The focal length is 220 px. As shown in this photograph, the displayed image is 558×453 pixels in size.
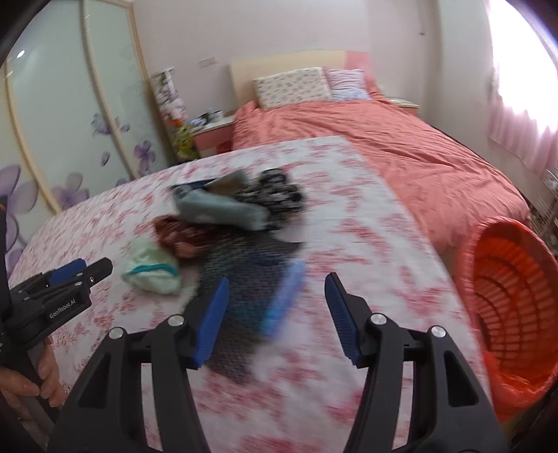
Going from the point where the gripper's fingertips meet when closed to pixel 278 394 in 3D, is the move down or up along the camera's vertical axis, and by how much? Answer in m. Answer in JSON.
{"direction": "down", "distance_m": 0.082}

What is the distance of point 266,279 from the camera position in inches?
6.58

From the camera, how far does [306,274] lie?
192mm

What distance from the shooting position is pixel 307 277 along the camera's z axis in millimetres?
190

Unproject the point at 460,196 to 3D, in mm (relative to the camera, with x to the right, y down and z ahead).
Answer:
(675, -115, 572)

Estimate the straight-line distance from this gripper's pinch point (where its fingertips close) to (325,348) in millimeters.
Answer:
65

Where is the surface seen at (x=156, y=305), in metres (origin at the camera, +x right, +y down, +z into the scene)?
(-0.125, 0.080, 0.185)

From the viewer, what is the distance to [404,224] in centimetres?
21.5

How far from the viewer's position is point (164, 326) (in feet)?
0.23

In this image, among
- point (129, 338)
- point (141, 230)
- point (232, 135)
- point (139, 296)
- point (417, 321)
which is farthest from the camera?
point (232, 135)

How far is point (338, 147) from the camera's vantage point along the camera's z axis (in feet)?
1.24

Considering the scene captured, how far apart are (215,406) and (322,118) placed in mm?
1604

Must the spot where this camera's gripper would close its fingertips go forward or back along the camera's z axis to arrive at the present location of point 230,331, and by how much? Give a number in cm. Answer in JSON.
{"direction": "forward", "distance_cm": 2.4}

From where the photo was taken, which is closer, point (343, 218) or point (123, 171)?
point (343, 218)

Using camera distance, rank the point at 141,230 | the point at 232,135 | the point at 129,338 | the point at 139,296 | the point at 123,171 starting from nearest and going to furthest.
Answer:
the point at 129,338 < the point at 139,296 < the point at 141,230 < the point at 123,171 < the point at 232,135

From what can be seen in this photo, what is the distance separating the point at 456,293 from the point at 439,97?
3.17 metres

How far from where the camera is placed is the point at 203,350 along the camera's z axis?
0.07 m

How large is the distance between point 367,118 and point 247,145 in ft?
2.89

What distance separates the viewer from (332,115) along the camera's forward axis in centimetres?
142.8

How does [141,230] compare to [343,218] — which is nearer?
[343,218]

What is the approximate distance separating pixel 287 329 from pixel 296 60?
2288 millimetres

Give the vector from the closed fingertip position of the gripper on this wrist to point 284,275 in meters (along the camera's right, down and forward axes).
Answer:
(0.004, 0.002, 0.040)

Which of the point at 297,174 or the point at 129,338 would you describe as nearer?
the point at 129,338

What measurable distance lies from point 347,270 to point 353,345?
13.0 centimetres

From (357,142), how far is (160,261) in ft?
3.58

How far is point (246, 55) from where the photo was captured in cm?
162.2

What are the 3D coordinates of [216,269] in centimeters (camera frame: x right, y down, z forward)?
(-5.2, 3.6, 17.5)
